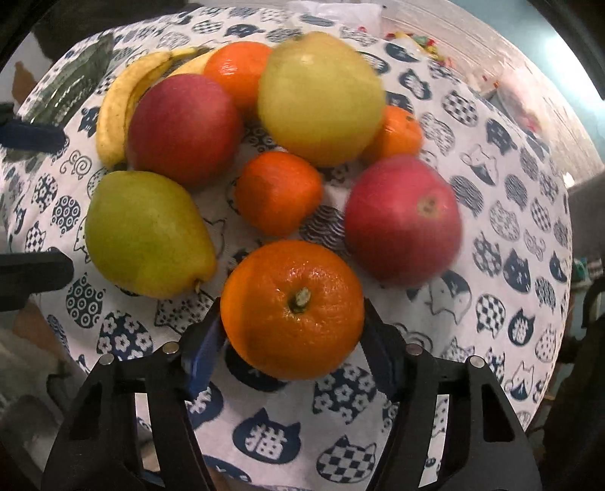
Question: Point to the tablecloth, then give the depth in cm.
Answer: (x=440, y=419), 11 cm

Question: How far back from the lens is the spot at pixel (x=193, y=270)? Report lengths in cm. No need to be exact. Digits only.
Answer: 10

